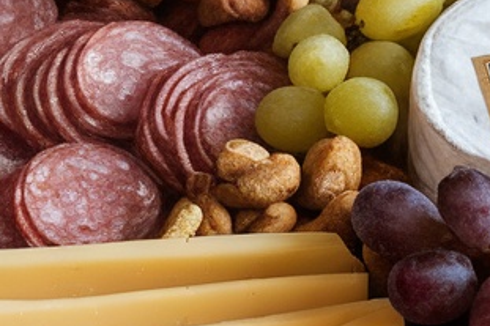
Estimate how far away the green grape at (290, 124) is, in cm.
125.0
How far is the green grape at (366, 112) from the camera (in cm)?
124.7
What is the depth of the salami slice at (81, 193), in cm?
123.5
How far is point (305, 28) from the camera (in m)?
1.273
